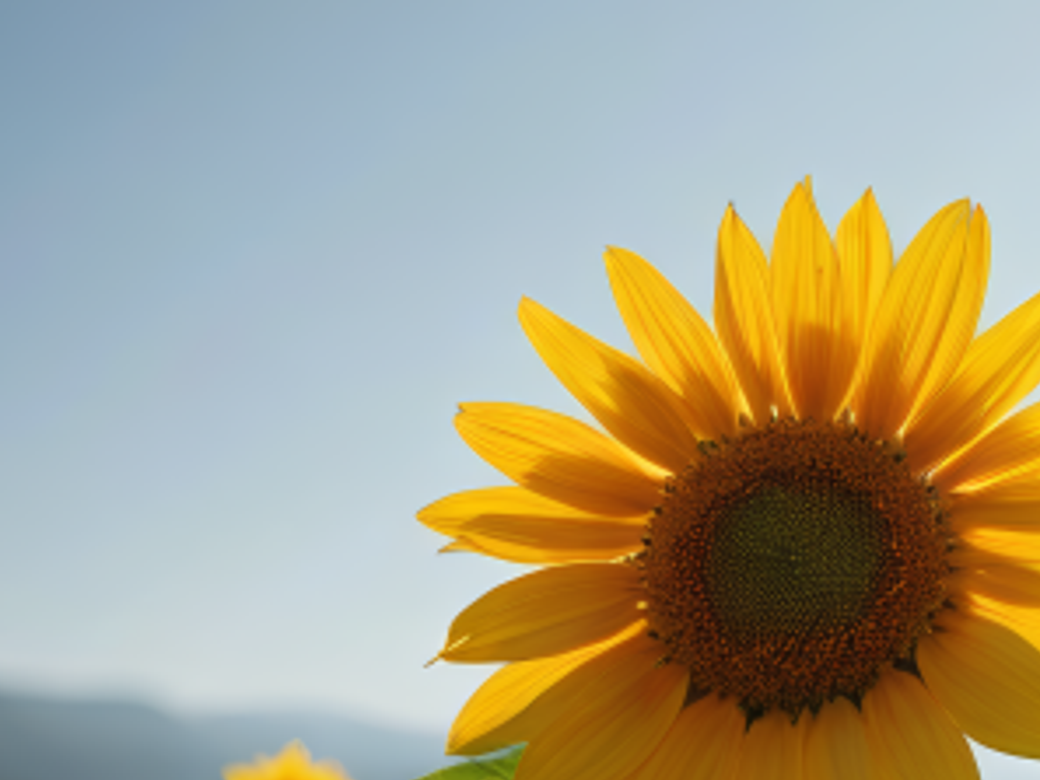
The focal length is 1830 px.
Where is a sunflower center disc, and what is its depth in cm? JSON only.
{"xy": [796, 564], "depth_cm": 46.4}
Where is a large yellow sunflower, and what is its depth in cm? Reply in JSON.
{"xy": [803, 564], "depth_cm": 46.4}
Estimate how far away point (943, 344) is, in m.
0.469
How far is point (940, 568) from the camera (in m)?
0.467
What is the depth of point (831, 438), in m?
0.480
